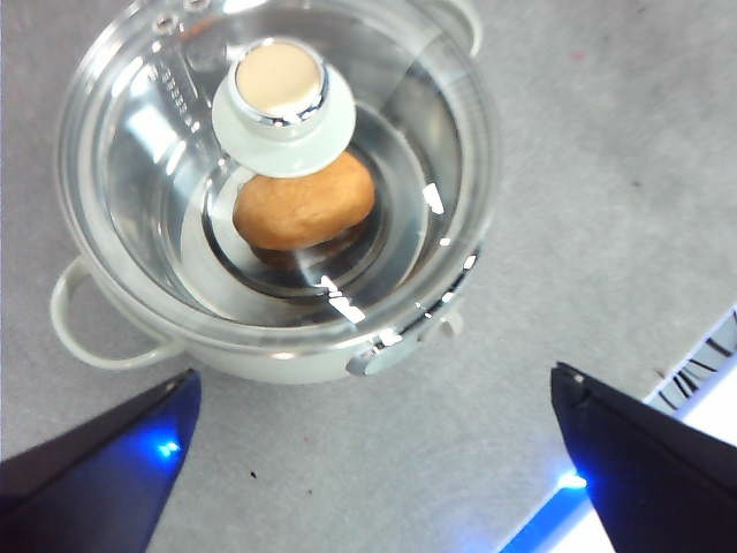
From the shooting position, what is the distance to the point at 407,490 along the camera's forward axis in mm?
384

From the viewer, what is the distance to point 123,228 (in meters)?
0.287

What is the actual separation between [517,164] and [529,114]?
0.051 m

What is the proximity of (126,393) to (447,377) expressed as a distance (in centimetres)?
24.1

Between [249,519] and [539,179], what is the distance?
0.437 m

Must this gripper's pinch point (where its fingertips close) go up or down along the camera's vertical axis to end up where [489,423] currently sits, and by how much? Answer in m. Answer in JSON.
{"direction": "down", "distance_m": 0.085}

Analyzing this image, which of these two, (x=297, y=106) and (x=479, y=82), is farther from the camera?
(x=479, y=82)

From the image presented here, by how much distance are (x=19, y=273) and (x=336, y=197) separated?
27.5 cm

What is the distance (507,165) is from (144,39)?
0.294 meters

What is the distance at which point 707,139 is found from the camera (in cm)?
47.7

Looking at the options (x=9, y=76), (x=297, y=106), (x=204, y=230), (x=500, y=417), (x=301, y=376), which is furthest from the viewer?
(x=9, y=76)

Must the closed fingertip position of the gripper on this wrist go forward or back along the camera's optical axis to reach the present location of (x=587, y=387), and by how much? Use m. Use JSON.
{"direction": "back", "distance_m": 0.043}

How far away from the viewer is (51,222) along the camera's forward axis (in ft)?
1.373

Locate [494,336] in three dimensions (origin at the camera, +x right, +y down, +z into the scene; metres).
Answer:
(0.094, 0.048, 0.417)

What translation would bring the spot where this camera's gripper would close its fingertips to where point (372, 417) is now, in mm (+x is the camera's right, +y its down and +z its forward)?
(-3, 79, 263)

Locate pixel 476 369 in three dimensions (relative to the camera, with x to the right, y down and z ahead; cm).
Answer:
(7.8, 7.2, 41.0)

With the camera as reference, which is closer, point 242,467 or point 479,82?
point 242,467

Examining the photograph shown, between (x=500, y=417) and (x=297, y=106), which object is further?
(x=500, y=417)

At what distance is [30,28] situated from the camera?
462 mm

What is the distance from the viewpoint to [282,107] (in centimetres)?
23.7

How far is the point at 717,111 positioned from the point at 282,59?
43.7cm

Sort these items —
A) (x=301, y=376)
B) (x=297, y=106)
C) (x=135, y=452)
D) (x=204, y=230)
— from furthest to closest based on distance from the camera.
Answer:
(x=204, y=230) > (x=301, y=376) > (x=297, y=106) > (x=135, y=452)

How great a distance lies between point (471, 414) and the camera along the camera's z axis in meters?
0.398

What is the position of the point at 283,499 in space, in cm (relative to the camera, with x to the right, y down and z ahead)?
(-1.4, 3.2, 7.7)

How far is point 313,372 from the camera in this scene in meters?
0.291

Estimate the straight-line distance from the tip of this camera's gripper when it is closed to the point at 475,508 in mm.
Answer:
59

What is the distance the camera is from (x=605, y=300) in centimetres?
43.1
